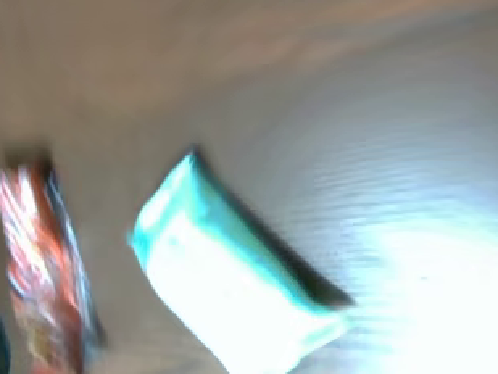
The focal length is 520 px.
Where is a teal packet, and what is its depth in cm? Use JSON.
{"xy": [228, 286], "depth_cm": 29.4}
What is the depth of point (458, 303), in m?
0.27
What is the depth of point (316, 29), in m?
0.27
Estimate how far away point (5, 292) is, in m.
0.42
